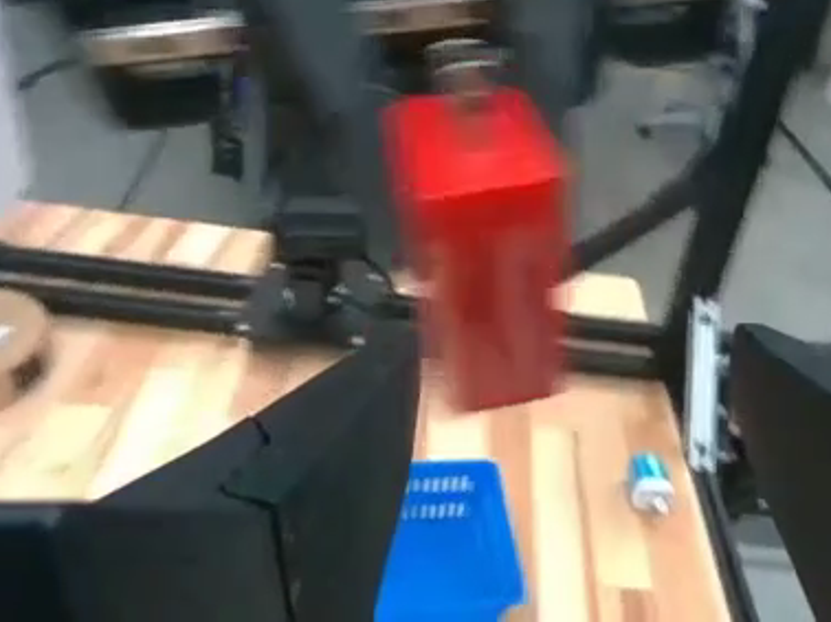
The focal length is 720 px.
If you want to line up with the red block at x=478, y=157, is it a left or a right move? The answer is left.
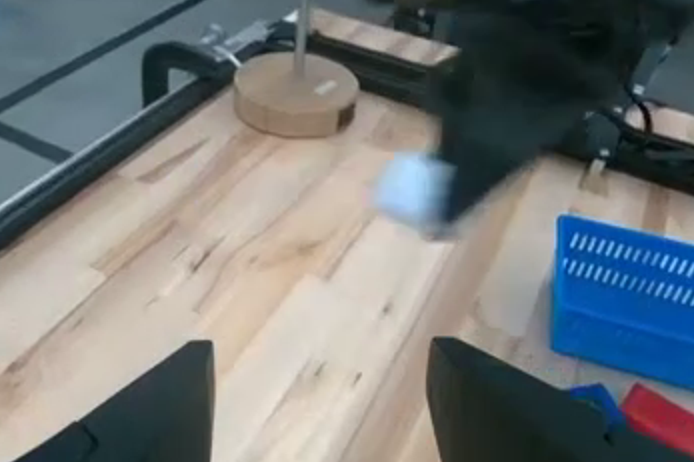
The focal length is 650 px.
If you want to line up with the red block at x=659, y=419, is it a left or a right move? The answer is right.
